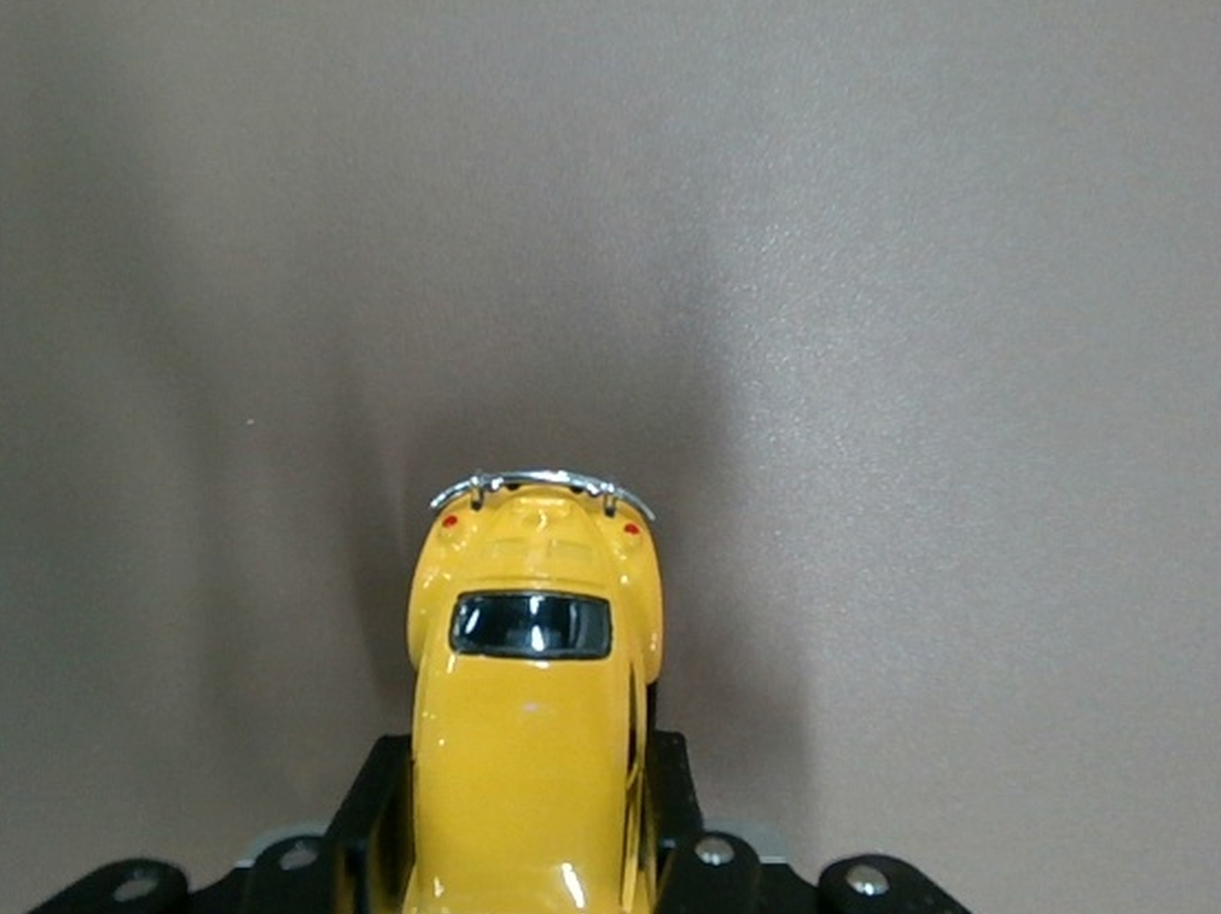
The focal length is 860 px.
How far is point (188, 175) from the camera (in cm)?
16.1
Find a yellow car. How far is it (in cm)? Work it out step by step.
Pixel: (537, 590)
Edge pixels: (413, 722), (647, 728)
Span in pixels = √((647 − 413)² + (728 − 722)²) = 234 px
Real span ≈ 3.8 cm
Depth = focal length × real span ÷ span in pixels = 860 × 3.8 ÷ 234 = 14.0 cm
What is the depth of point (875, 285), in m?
0.16
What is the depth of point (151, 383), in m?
0.17
